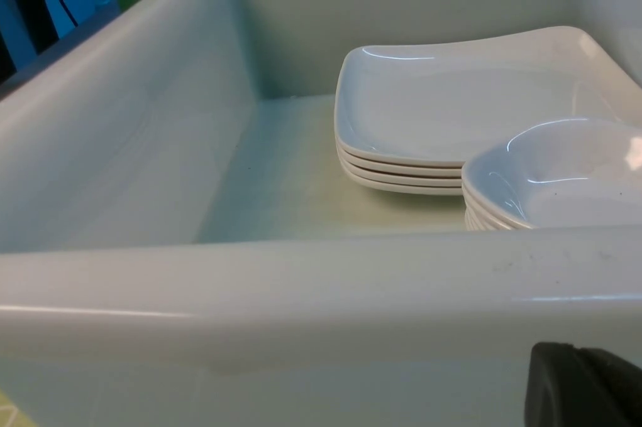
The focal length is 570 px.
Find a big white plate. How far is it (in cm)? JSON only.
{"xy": [437, 101], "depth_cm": 49.8}
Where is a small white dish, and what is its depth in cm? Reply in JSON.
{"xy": [585, 171], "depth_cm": 33.9}
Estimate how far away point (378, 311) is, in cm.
13.1
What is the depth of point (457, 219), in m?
0.40
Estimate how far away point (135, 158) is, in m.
0.34
